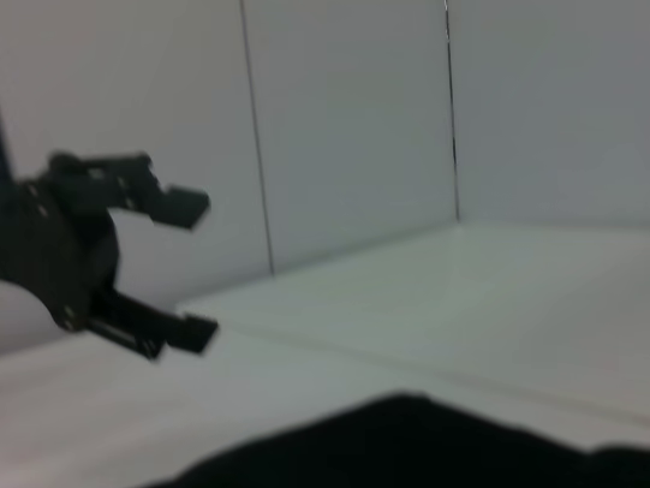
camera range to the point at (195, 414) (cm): 58.5
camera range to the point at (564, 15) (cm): 107.5
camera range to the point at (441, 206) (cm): 124.4
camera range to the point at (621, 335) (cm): 66.6
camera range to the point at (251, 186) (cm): 99.0
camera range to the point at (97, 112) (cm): 84.7
